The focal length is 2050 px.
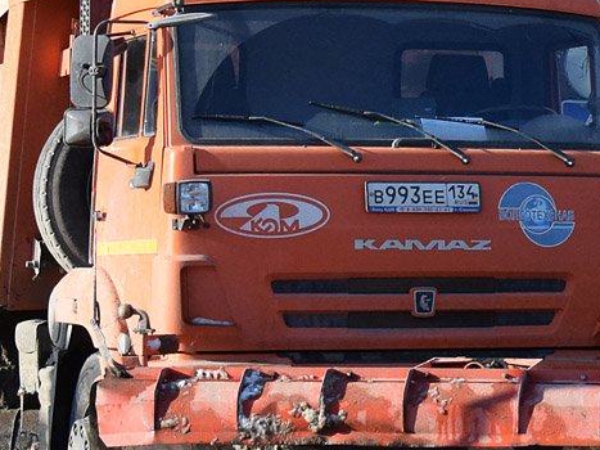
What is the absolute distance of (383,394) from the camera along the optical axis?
7.99 meters

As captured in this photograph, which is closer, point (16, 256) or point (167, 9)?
point (167, 9)

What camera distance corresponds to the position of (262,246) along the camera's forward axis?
8597mm

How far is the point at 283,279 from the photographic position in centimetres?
866

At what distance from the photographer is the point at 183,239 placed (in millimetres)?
8596

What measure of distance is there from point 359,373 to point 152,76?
1.75 m

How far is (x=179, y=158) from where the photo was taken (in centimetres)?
862

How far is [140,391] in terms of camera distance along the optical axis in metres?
8.15

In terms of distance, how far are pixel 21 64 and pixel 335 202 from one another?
2709 mm

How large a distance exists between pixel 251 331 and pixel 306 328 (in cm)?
24

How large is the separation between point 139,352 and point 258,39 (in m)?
1.46

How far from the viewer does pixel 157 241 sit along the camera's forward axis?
28.7 feet

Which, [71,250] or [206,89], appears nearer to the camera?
[206,89]

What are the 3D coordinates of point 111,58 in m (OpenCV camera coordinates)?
(-0.84, -0.74, 9.12)

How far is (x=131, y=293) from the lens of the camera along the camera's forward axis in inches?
355

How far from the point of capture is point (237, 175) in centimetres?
861

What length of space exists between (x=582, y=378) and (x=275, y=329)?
4.36 ft

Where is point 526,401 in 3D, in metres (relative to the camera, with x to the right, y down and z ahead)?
(0.88, 0.69, 7.96)

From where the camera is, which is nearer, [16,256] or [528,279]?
[528,279]

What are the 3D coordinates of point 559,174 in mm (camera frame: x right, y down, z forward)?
(1128, -220, 8860)

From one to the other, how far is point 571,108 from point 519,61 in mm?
315
